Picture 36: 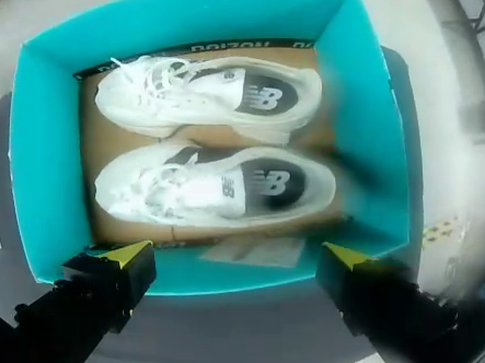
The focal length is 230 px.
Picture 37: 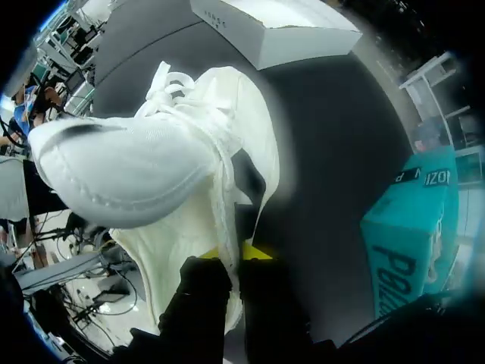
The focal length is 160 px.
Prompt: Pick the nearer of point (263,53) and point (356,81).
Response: point (263,53)

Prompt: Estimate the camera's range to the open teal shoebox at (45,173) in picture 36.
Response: 210 mm

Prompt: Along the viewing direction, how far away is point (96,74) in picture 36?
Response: 291 mm

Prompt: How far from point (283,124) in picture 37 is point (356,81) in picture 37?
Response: 248 mm

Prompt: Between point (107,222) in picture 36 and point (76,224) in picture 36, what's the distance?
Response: 53 mm

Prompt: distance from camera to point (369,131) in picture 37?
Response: 229 mm

